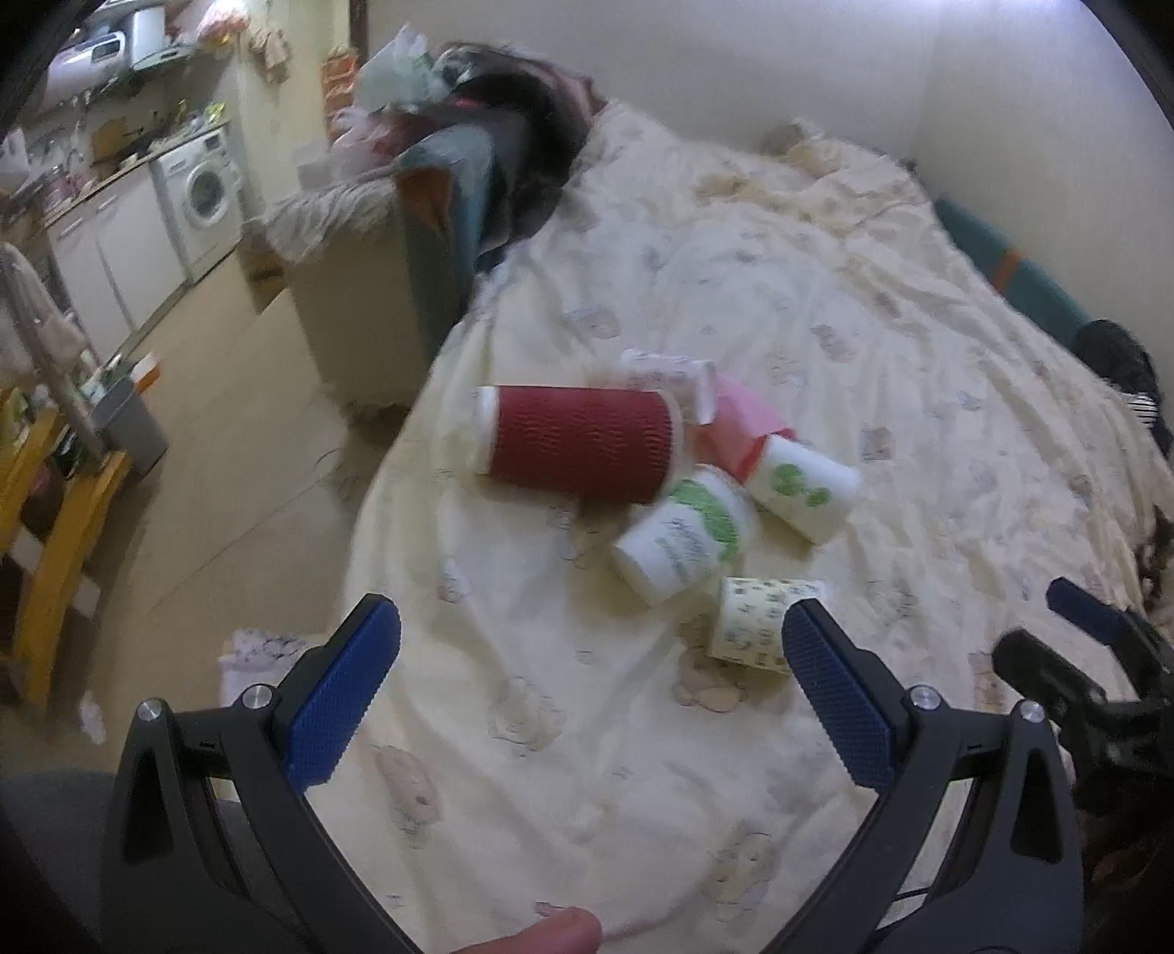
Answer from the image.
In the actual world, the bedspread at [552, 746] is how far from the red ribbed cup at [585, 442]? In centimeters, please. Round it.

Roughly 18 cm.

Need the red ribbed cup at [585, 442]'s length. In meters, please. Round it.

Roughly 0.12 m.

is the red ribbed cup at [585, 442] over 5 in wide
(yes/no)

No.

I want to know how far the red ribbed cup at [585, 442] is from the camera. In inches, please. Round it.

Roughly 11 in.

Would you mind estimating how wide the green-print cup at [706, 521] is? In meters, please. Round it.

Roughly 0.06 m.

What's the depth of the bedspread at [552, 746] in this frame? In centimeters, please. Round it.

Roughly 22 cm.

